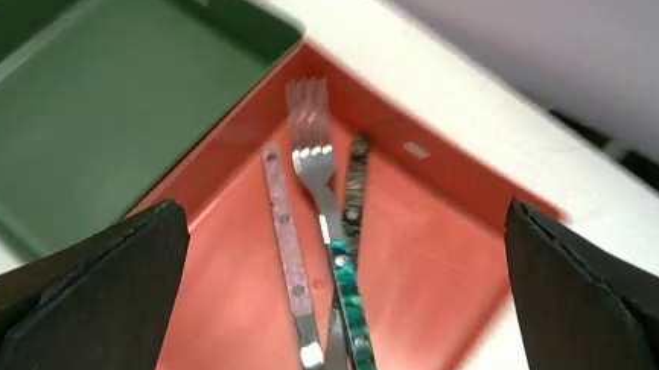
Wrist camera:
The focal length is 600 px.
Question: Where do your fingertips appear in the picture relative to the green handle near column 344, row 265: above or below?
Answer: In the picture, the fingertips are above the green handle near column 344, row 265.

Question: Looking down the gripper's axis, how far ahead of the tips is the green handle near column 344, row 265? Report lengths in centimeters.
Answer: That'd be 8.7cm.

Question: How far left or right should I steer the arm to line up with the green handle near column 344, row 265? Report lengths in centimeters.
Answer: About 0.9cm left, I think.

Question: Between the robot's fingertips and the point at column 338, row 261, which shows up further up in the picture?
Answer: The robot's fingertips are further up in the picture.

